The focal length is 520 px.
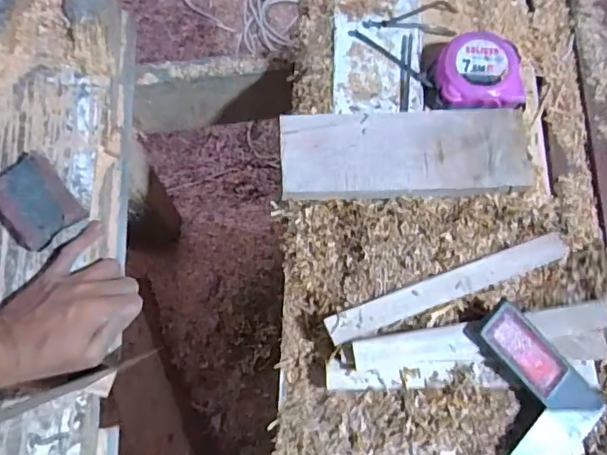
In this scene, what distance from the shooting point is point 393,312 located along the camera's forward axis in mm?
432

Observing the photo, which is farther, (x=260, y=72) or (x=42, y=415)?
(x=260, y=72)

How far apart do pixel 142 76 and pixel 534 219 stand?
0.440 metres

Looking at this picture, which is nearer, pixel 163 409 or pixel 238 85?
pixel 238 85

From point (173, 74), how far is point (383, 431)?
433 millimetres

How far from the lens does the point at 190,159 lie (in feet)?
3.625

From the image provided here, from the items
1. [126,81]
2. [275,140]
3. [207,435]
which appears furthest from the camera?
[275,140]

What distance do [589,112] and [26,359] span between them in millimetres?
551

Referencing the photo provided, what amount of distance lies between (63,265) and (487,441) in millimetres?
381

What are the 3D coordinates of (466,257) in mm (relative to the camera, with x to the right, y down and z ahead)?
(147, 27, 463)

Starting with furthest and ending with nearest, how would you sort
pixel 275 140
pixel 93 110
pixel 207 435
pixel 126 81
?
1. pixel 275 140
2. pixel 207 435
3. pixel 126 81
4. pixel 93 110

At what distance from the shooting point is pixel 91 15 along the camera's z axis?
1.644 ft

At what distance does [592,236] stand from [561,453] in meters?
0.194

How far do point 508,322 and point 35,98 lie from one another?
1.560ft

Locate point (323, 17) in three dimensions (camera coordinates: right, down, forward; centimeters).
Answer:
(2.1, -22.0, 53.9)

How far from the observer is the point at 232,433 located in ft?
2.732

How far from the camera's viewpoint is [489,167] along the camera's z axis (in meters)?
0.467

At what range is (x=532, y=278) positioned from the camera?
0.454 m

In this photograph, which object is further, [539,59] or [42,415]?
[539,59]

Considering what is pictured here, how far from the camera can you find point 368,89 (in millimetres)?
514

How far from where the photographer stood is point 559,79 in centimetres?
52.3

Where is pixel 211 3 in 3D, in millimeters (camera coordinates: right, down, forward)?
(-221, -537, 1232)

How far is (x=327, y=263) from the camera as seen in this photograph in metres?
0.463
